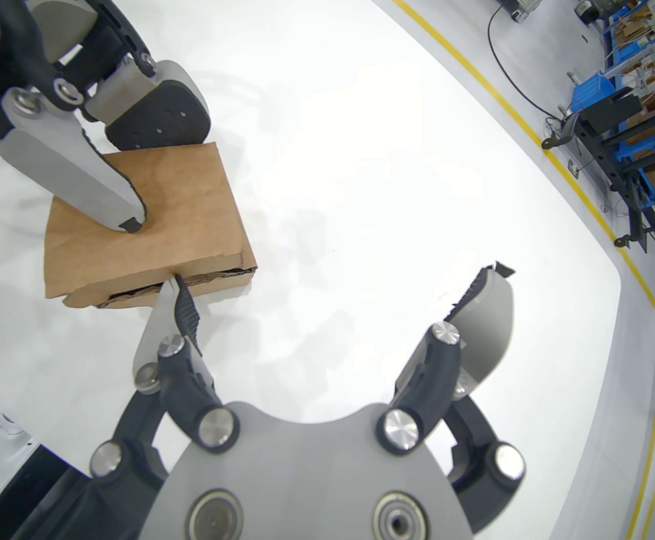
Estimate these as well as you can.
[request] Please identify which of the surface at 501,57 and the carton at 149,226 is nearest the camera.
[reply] carton at 149,226
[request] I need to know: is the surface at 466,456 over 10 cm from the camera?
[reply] No
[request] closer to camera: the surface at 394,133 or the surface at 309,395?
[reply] surface at 309,395
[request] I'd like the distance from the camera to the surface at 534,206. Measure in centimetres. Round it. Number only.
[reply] 35
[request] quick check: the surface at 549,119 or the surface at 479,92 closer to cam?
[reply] surface at 479,92
